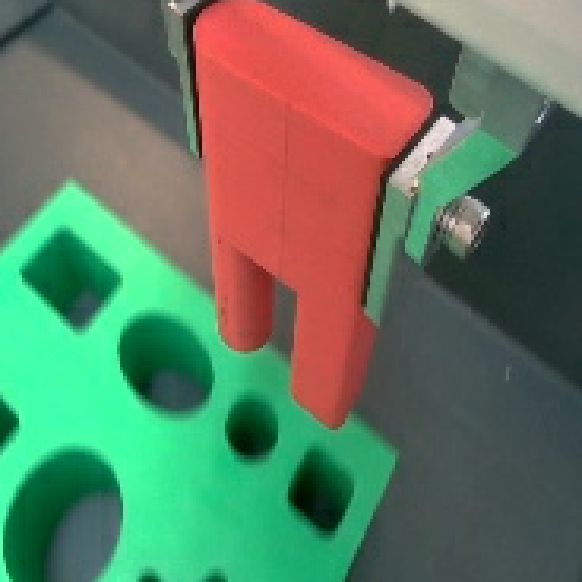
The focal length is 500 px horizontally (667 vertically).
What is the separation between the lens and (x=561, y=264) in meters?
0.286

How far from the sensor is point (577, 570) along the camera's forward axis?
0.271 metres

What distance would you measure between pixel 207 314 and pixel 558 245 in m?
0.198

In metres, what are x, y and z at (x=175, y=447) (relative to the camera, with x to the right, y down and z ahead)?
(-0.056, 0.057, 0.236)

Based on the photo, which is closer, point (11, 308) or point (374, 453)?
point (374, 453)

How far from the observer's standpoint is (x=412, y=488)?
285 millimetres

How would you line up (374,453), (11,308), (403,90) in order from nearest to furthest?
(403,90), (374,453), (11,308)

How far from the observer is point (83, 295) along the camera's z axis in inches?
13.03

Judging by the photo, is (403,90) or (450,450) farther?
(450,450)

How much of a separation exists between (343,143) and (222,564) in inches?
6.31

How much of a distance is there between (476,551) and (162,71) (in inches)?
14.10

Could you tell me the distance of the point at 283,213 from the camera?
5.31 inches

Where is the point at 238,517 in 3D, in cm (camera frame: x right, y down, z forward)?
(-2.4, 7.8, 22.4)

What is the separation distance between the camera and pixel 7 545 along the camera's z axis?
21.6 centimetres

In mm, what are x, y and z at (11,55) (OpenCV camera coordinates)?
(-254, -161, 438)

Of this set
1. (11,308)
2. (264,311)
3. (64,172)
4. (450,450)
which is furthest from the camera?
(64,172)

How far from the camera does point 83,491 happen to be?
0.879 ft

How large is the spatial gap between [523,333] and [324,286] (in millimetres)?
234

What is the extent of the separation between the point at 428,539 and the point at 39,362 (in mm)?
222

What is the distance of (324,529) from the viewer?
10.64 inches

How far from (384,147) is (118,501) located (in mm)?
229

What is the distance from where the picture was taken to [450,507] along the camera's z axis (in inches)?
11.10

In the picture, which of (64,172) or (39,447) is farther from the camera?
(64,172)
